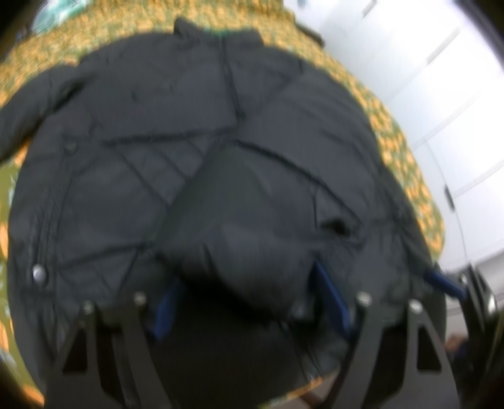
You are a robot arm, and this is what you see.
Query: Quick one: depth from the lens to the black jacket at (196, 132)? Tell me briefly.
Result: 160 millimeters or so.
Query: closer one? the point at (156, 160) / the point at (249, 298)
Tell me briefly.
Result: The point at (249, 298) sits closer.
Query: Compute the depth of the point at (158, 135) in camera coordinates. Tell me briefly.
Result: 147 millimeters, roughly.
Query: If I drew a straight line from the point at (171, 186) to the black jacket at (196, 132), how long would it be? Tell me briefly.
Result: My estimate is 60 millimeters.
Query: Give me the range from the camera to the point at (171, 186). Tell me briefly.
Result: The depth is 134 millimeters.
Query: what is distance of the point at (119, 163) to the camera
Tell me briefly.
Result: That's 127 millimeters.
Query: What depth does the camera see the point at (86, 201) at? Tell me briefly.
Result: 107 millimeters, roughly.
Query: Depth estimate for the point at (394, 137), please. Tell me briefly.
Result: It's roughly 423 millimeters from the lens.
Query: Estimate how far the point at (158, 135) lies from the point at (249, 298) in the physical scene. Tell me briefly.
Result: I get 147 millimeters.
